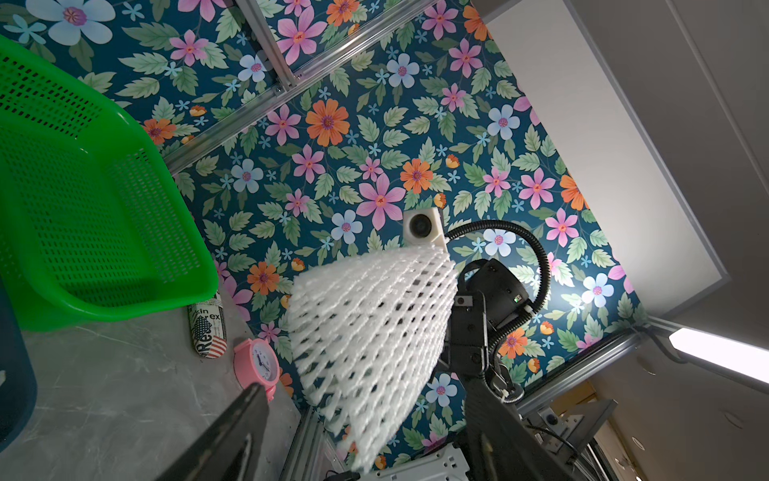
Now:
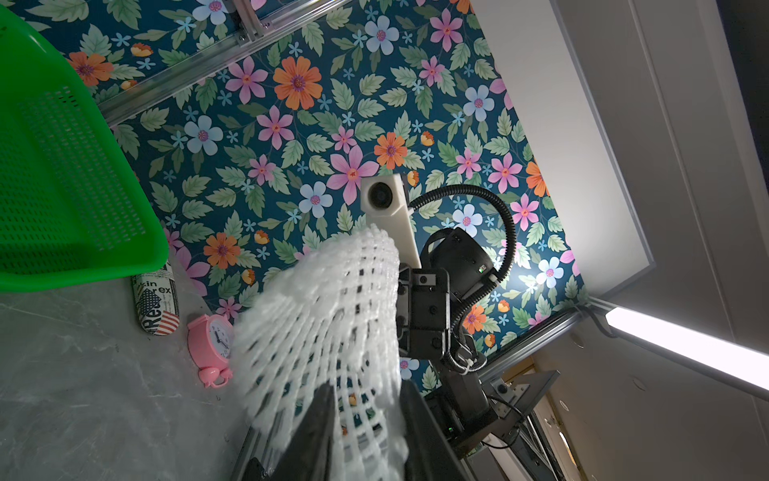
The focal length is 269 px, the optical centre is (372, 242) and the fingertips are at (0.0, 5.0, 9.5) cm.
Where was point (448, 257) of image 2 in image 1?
[483, 285]
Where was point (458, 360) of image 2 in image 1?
[493, 388]
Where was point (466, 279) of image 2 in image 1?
[501, 308]
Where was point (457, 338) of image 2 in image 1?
[492, 366]
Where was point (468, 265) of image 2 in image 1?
[504, 294]
